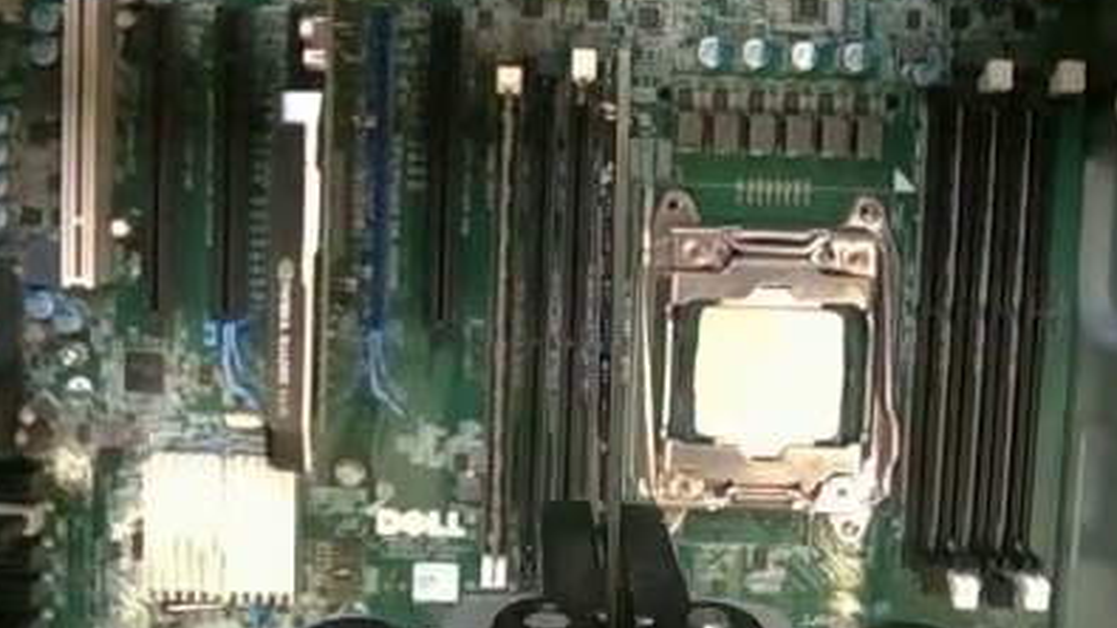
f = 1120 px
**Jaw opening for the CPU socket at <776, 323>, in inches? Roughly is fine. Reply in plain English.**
For the CPU socket at <776, 323>, the width is 3 in.

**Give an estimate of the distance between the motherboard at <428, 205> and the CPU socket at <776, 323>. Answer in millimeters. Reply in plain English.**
In the real scene, the motherboard at <428, 205> and the CPU socket at <776, 323> are separated by 106 mm, point to point.

